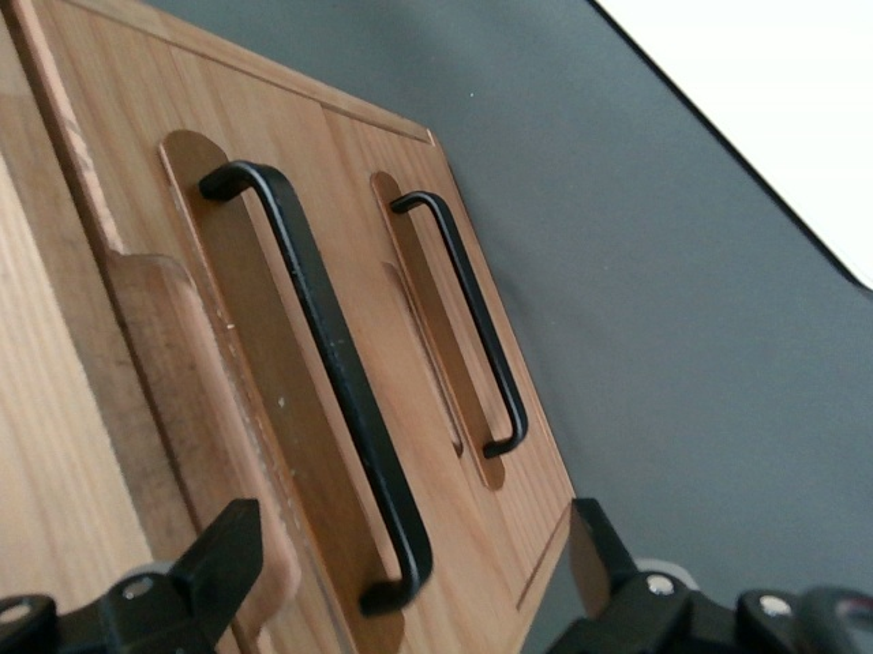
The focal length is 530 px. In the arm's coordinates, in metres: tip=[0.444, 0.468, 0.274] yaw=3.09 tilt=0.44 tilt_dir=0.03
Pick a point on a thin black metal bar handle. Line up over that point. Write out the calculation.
Thin black metal bar handle: pixel (333, 382)
Where the gripper would land: (589, 336)
Offset right in the picture: about -0.041 m
Offset up in the picture: about 0.029 m, ignoring height (the point only appears below the landing spot because of the viewpoint)
Picture right, in the arm's axes = (cos(yaw), sin(yaw)) = (cos(3.09), sin(3.09)) = (-0.999, 0.052)
Picture up, in the arm's axes = (-sin(yaw), cos(yaw)) = (-0.052, -0.999)
Move = offset right * picture right + offset up * picture up = -0.041 * (-0.999, 0.052) + 0.029 * (-0.052, -0.999) = (0.039, -0.031) m
New position = tip + move = (0.444, 0.468) + (0.039, -0.031) = (0.483, 0.437) m
Length of the move = sqrt(0.039^2 + (-0.031)^2) = 0.050 m
Lined up to begin with (within 0.02 m)? 0.050 >= 0.02, so no
